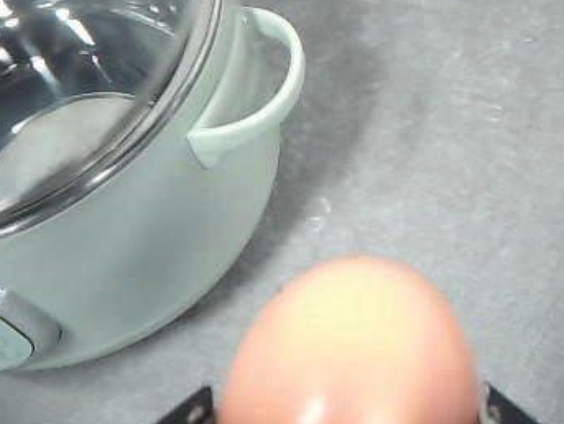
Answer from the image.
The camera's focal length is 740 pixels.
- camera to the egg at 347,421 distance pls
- 98 mm.
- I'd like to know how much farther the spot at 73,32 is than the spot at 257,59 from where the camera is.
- 78 mm.
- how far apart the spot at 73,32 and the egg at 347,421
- 381 mm.
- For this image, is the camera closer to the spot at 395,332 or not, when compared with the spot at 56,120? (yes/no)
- Yes.
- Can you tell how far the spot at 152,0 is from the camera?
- 406 mm.
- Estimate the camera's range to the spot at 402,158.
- 429 mm.
